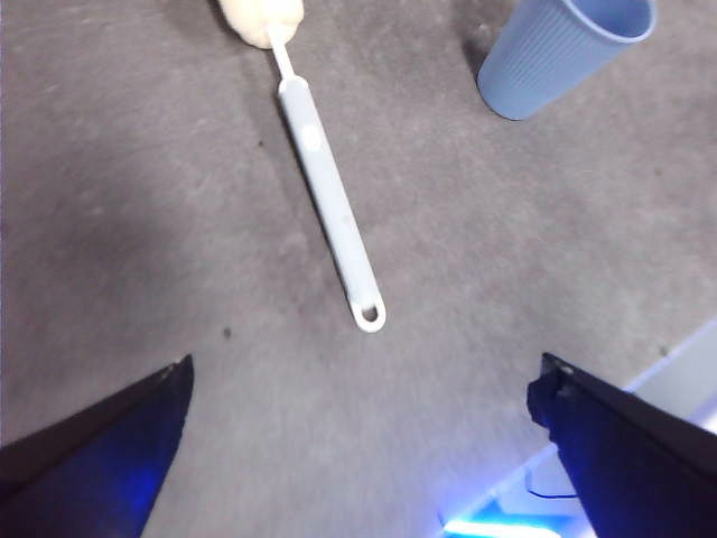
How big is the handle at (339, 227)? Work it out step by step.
Physical span: about 16.6 cm
Edges: (289, 78), (375, 330)
Span in pixels = sqrt((375 - 289)^2 + (330 - 78)^2) = 266 px
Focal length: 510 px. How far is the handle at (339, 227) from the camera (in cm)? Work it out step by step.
Distance = focal length * physical span / span in pixels = 510 * 16.6 / 266 = 31.8 cm
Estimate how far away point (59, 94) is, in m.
0.288
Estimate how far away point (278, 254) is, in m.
0.304
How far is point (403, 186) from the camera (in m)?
0.350
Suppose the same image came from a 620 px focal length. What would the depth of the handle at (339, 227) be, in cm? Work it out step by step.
Distance = focal length * physical span / span in pixels = 620 * 16.6 / 266 = 38.7 cm
